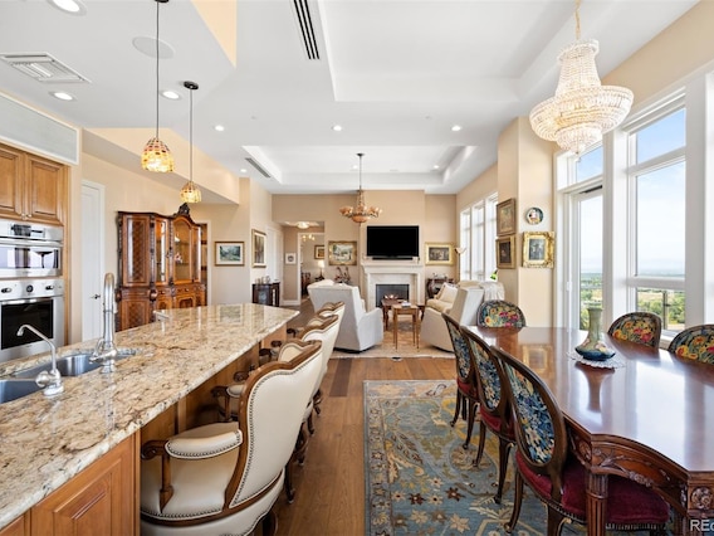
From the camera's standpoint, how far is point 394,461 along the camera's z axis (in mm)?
2289

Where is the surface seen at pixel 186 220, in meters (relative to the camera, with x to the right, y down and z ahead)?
(-3.07, -0.86, 6.12)

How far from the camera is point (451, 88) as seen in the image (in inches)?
152

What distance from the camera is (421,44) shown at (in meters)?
3.33

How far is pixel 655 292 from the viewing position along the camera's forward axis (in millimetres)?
3019

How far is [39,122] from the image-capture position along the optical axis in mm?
3105

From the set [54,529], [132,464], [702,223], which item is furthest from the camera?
[702,223]

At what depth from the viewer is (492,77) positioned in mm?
3857

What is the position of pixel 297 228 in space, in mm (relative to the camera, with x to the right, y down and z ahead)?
(-2102, -1418, 11883)

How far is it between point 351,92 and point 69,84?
101 inches

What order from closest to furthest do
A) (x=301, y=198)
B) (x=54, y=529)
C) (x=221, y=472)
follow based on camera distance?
1. (x=54, y=529)
2. (x=221, y=472)
3. (x=301, y=198)

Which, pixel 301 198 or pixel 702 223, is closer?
pixel 702 223

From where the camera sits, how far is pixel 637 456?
3.53 ft

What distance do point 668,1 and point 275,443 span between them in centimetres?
397

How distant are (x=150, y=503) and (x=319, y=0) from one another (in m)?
3.25

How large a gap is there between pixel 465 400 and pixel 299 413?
6.23 feet

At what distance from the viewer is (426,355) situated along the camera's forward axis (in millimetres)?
4873

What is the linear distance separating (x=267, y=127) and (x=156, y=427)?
4167mm

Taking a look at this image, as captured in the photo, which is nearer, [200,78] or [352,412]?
[200,78]

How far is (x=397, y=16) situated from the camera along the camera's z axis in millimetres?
2949

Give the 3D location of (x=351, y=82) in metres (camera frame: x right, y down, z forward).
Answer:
(-0.06, -2.17, 3.86)

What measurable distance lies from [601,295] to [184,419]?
4.19 meters

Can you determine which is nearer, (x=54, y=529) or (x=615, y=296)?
(x=54, y=529)
